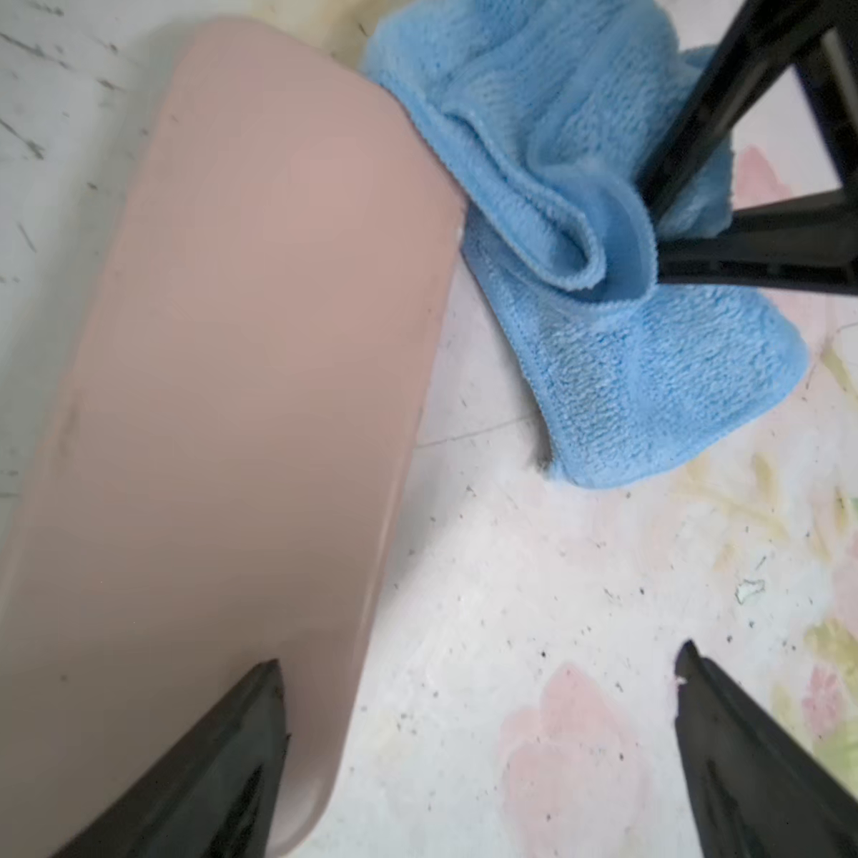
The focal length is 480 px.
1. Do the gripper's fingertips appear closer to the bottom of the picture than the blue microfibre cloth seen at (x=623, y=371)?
yes
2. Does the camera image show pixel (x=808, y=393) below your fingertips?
no
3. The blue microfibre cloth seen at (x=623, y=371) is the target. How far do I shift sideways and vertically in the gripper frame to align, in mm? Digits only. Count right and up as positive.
(+42, +34)
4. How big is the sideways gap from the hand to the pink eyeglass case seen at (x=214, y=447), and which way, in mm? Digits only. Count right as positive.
-54
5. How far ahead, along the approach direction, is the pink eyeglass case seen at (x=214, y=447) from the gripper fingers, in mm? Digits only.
22
